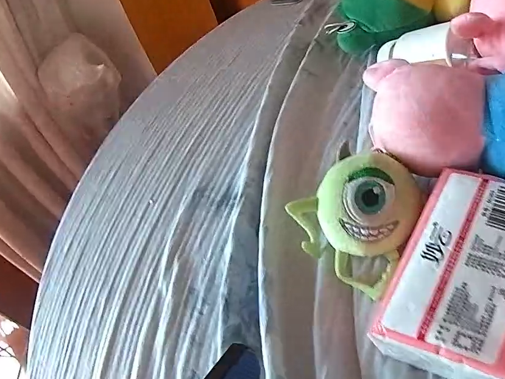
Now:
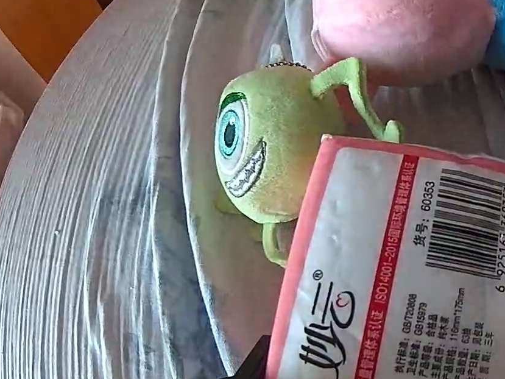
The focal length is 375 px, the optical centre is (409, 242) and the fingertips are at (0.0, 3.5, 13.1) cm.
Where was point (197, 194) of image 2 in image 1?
[270, 211]
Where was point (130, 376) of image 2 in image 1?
[184, 316]
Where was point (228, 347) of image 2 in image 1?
[266, 311]
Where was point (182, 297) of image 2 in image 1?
[241, 274]
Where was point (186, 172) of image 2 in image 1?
[266, 194]
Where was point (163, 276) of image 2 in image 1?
[232, 258]
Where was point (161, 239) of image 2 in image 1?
[236, 234]
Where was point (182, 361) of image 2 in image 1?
[228, 314]
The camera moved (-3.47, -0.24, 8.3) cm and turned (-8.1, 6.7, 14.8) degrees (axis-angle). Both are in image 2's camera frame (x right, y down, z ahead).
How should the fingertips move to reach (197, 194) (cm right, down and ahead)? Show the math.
In image 1: (270, 211)
Lens distortion: too large to triangulate
Depth ~ 17.3 cm
Right of the camera ~ -11.2 cm
Down from the camera ~ -2.5 cm
Offset = (right, down, depth) - fingertips = (-11.2, -2.5, 17.3) - (0.0, 3.5, 13.1) = (-11.2, -6.0, 4.2) cm
Between the fingers? no
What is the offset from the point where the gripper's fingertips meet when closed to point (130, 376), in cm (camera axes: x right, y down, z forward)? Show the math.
In image 1: (184, 316)
Lens distortion: too large to triangulate
Depth ~ 14.6 cm
Right of the camera ~ -14.6 cm
Down from the camera ~ 7.0 cm
Offset = (right, down, depth) - fingertips = (-14.6, 7.0, 14.6) - (0.0, 3.5, 13.1) = (-14.6, 3.5, 1.5) cm
Between the fingers? no
